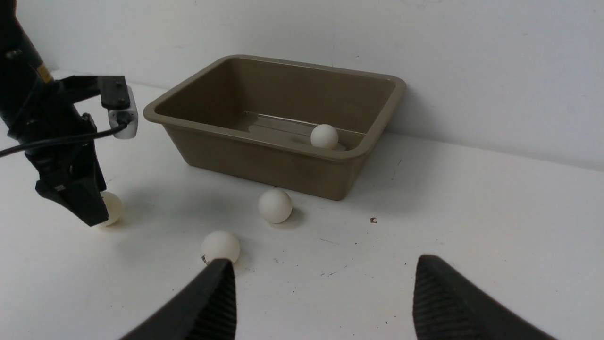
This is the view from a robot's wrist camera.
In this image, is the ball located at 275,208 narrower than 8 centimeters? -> Yes.
